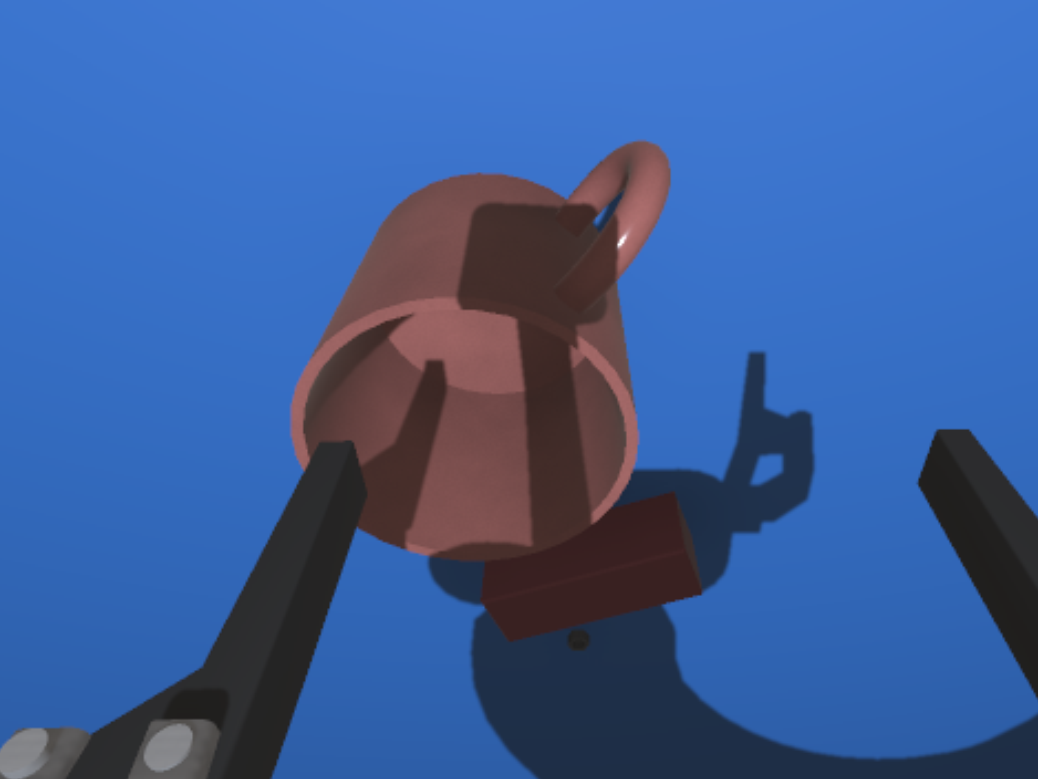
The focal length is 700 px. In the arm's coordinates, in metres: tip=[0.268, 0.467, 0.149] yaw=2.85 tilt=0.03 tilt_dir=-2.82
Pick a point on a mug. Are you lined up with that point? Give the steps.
Mug: pixel (488, 388)
Going straight down, the gripper lands at: (606, 202)
Error right in the picture ≈ -0.042 m
Error up in the picture ≈ -0.068 m
Picture right, in the arm's axes = (cos(yaw), sin(yaw)) = (cos(2.85), sin(2.85)) = (-0.958, 0.287)
Picture up, in the arm's axes = (-sin(yaw), cos(yaw)) = (-0.287, -0.958)
Move = error right × picture right + error up × picture up = -0.042 × (-0.958, 0.287) + (-0.068) × (-0.287, -0.958) = (0.060, 0.053) m
Goal = tip + move = (0.268, 0.467) + (0.060, 0.053) = (0.328, 0.520) m
Length of the move = √(0.060² + 0.053²) = 0.080 m
Lined up (within 0.02 m)? 0.080 ≥ 0.02, so no
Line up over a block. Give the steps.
Block: pixel (596, 572)
Going straight down, the gripper lands at: (606, 202)
Error right in the picture ≈ -0.005 m
Error up in the picture ≈ -0.137 m
Picture right, in the arm's axes = (cos(yaw), sin(yaw)) = (cos(2.85), sin(2.85)) = (-0.958, 0.287)
Picture up, in the arm's axes = (-sin(yaw), cos(yaw)) = (-0.287, -0.958)
Move = error right × picture right + error up × picture up = -0.005 × (-0.958, 0.287) + (-0.137) × (-0.287, -0.958) = (0.044, 0.130) m
Goal = tip + move = (0.268, 0.467) + (0.044, 0.130) = (0.312, 0.597) m
Length of the move = √(0.044² + 0.130²) = 0.137 m
Lined up before moving (within 0.02 m)? 0.137 ≥ 0.02, so no
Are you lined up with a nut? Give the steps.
Nut: pixel (578, 640)
Going straight down, the gripper lands at: (606, 202)
Error right in the picture ≈ -0.013 m
Error up in the picture ≈ -0.226 m
Picture right, in the arm's axes = (cos(yaw), sin(yaw)) = (cos(2.85), sin(2.85)) = (-0.958, 0.287)
Picture up, in the arm's axes = (-sin(yaw), cos(yaw)) = (-0.287, -0.958)
Move = error right × picture right + error up × picture up = -0.013 × (-0.958, 0.287) + (-0.226) × (-0.287, -0.958) = (0.077, 0.213) m
Goal = tip + move = (0.268, 0.467) + (0.077, 0.213) = (0.345, 0.680) m
Length of the move = √(0.077² + 0.213²) = 0.226 m
Lined up (within 0.02 m)? 0.226 ≥ 0.02, so no
